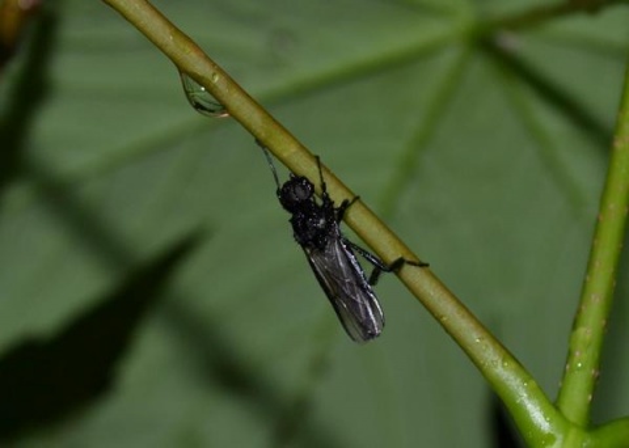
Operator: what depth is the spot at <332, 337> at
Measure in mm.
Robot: 109 mm.
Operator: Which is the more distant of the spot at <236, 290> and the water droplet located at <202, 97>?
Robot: The spot at <236, 290>.
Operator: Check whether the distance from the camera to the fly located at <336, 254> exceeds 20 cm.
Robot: No.
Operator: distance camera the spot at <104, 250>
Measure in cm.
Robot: 10.1 cm.
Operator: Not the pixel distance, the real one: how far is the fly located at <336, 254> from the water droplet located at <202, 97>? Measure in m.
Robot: 0.029 m.
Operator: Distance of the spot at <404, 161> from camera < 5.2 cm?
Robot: No.
